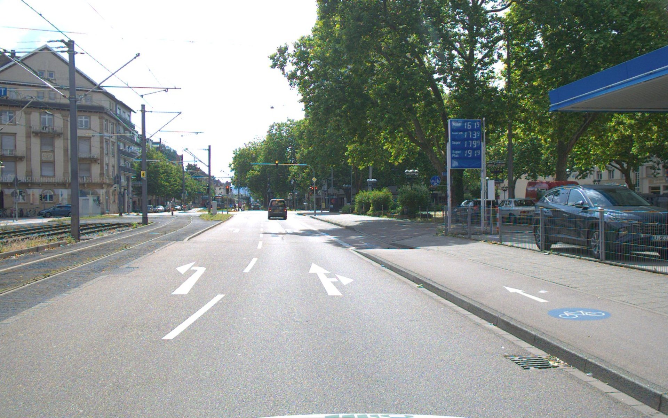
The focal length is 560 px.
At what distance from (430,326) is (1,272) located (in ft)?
32.8

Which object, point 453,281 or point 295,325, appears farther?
point 453,281

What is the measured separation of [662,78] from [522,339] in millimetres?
11287

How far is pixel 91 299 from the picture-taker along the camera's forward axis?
28.5 feet

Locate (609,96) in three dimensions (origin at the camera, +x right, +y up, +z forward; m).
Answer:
(8.51, 3.26, 17.70)

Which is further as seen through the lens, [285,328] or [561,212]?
[561,212]

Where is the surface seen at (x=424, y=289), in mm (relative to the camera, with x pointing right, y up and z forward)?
(1554, -1450, 10233)

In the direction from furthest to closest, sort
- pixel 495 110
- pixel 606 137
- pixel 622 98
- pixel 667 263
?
pixel 606 137 > pixel 495 110 > pixel 622 98 > pixel 667 263

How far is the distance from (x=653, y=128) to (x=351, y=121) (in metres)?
21.5

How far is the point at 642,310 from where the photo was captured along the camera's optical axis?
709cm

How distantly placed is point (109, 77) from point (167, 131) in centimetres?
1495

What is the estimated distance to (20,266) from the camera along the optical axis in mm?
13117

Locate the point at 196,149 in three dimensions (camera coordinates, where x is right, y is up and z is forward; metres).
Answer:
(-15.98, 6.00, 62.64)

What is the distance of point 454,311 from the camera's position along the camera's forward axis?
810 centimetres

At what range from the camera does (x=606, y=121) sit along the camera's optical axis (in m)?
45.4

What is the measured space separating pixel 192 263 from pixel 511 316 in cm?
871

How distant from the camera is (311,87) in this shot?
40.7 meters

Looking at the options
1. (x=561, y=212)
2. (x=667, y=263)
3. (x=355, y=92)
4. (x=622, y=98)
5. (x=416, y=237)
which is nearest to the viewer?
(x=667, y=263)

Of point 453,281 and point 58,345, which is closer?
point 58,345

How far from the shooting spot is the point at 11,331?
21.4 feet

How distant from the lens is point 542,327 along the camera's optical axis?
6510mm

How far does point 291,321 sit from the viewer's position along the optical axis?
7283mm

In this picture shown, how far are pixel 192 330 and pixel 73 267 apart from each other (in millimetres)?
7634
